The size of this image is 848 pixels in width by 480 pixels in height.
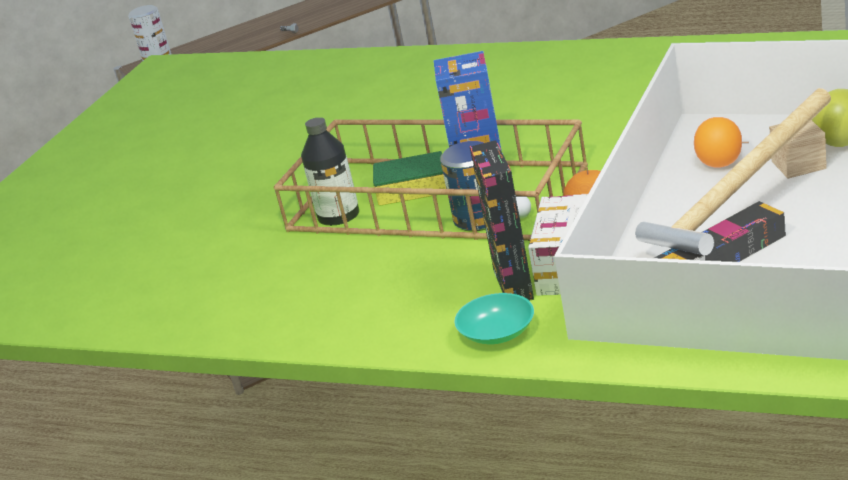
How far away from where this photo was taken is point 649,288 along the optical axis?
5.103ft

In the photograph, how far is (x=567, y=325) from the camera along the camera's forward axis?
163.0 cm

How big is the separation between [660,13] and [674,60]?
2902mm

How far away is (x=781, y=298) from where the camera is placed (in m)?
1.495

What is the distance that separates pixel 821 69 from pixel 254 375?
932mm

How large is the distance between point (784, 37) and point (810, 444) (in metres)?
0.922

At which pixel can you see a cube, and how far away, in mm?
(802, 152), 1847 mm

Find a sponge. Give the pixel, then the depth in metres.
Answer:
(408, 176), 2.006 metres

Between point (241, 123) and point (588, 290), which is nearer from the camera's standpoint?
point (588, 290)

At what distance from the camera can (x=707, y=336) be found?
1561mm

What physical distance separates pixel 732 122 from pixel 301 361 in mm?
698

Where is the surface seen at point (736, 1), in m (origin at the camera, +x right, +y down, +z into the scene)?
(1.116, -0.852, 4.812)

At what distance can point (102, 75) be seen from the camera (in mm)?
4019

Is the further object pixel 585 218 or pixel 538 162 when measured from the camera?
pixel 538 162

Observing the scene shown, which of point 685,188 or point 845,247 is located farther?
point 685,188

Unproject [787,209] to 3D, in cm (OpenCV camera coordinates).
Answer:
(48.4, -4.1, 179.5)

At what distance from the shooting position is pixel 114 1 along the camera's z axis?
3.952 m

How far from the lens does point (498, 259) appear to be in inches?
66.85

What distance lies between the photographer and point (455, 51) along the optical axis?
2489 mm
